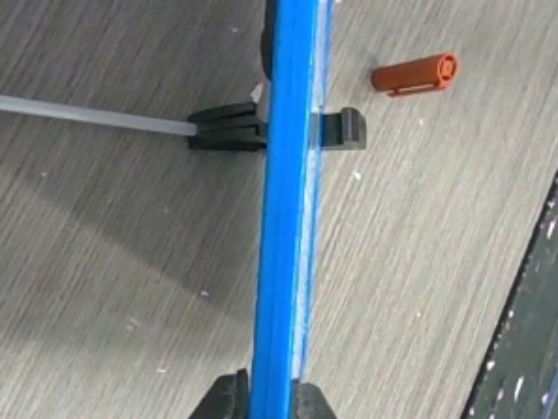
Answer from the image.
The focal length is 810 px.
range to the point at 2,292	269 millimeters
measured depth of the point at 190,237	316 millimeters
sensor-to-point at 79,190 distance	287 millimeters
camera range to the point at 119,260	296 millimeters
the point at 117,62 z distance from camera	297 millimeters
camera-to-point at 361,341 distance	372 millimeters
